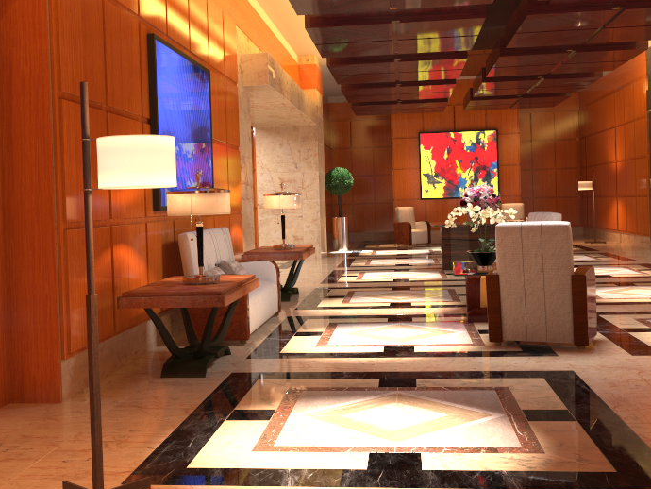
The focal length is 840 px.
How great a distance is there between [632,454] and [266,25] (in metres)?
10.5

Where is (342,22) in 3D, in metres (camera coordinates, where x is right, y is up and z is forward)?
(0.21, 2.69, 10.07)

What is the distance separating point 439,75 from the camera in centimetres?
1440

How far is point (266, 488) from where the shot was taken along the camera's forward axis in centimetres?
345

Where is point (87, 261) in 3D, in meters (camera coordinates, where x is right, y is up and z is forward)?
(-0.93, -0.07, 3.22)

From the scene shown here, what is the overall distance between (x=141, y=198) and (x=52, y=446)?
2.75m

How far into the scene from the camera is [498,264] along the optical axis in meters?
6.42

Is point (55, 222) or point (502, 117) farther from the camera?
point (502, 117)

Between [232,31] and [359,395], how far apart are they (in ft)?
21.0

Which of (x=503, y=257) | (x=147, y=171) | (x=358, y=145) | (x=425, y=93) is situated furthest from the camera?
(x=358, y=145)

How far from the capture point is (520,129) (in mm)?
23477

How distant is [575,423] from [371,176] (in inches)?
781

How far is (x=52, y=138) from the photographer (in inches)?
196

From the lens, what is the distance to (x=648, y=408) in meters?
4.59

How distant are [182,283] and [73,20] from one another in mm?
1974

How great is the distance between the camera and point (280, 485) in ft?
11.4

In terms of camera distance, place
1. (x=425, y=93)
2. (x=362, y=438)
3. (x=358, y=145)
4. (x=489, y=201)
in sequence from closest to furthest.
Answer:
(x=362, y=438), (x=489, y=201), (x=425, y=93), (x=358, y=145)

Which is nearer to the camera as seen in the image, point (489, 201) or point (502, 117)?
point (489, 201)

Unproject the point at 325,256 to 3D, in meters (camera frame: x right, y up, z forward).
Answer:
(-0.01, -0.25, 17.83)

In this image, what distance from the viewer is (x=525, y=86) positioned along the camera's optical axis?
16.3 metres

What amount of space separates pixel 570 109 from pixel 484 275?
57.1 feet

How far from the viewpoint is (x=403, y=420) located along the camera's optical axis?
445 cm

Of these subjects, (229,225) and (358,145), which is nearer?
(229,225)
